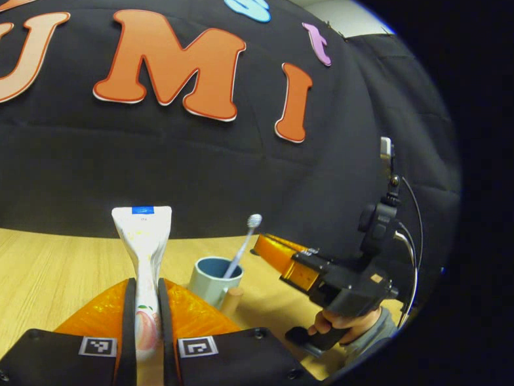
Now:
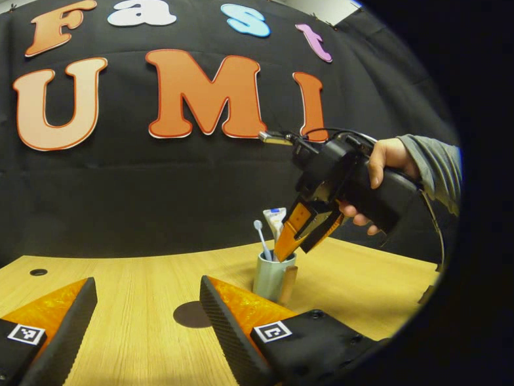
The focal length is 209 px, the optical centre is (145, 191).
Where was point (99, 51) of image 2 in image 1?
[67, 7]
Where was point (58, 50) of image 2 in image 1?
[28, 6]
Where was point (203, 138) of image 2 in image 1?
[158, 109]
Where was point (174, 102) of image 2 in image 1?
[131, 63]
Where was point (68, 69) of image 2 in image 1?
[27, 22]
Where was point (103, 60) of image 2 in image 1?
[66, 15]
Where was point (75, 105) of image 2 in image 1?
[20, 57]
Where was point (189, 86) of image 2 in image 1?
[155, 49]
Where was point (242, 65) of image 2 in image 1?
[225, 40]
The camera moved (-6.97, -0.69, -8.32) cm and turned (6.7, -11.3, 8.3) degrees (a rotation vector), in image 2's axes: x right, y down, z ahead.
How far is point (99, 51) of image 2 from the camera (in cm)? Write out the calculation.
Match in image 1: (67, 7)
Lens distortion: too large to triangulate
Depth ≈ 47.8 cm
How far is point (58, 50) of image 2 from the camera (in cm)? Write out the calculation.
Match in image 1: (28, 6)
Lens distortion: too large to triangulate
Depth ≈ 47.4 cm
